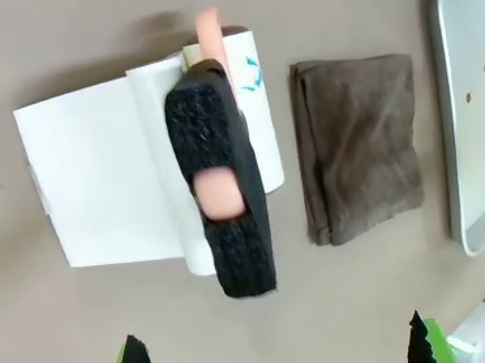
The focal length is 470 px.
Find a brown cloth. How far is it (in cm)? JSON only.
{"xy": [351, 106], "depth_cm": 41.0}
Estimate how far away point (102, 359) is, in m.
0.303
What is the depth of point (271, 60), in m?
0.357
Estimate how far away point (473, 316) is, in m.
0.892
